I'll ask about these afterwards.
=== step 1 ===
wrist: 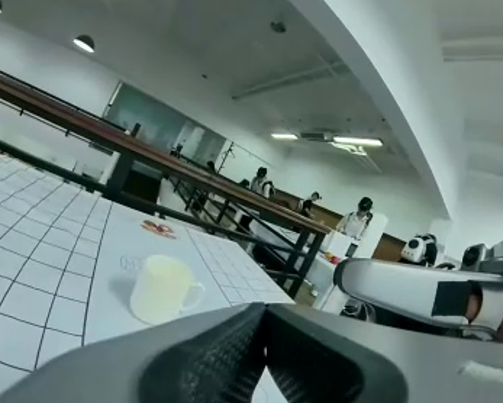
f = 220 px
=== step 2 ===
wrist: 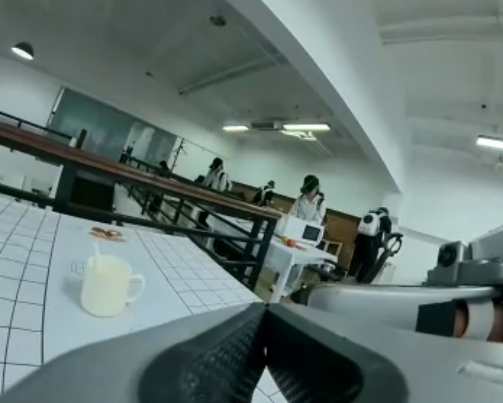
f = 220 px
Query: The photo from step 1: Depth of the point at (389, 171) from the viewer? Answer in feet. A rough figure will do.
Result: Approximately 15 feet.
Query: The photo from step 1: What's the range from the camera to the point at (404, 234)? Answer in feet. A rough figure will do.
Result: 13 feet or so.
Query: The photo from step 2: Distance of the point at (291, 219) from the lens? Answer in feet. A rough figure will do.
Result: It's about 7 feet away.
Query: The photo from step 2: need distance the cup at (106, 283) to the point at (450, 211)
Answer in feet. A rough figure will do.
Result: Close to 16 feet.
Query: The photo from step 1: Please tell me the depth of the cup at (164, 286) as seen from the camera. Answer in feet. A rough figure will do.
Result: The cup at (164, 286) sits about 1 foot away.
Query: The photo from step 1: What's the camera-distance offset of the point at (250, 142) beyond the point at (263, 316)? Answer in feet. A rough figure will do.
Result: My estimate is 19 feet.
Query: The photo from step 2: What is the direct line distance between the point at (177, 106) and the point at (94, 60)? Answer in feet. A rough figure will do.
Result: About 8 feet.
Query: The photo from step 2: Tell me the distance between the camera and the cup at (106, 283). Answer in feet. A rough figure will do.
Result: Close to 1 foot.
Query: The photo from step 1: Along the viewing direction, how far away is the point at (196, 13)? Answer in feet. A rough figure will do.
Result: It's 10 feet away.
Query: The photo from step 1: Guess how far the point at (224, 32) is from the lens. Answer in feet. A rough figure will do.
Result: It's 11 feet away.
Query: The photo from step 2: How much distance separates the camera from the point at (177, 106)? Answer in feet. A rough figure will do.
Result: Roughly 18 feet from the viewpoint.
